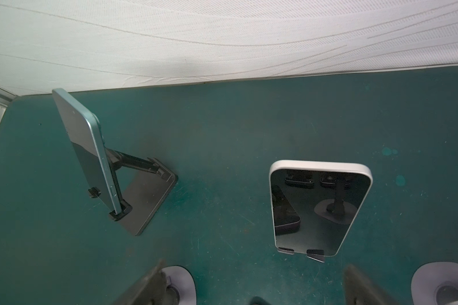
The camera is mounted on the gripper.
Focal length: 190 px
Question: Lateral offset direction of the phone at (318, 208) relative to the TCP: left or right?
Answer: Right

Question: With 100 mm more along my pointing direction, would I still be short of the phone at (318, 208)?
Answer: No

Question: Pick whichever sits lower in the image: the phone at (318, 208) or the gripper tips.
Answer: The gripper tips

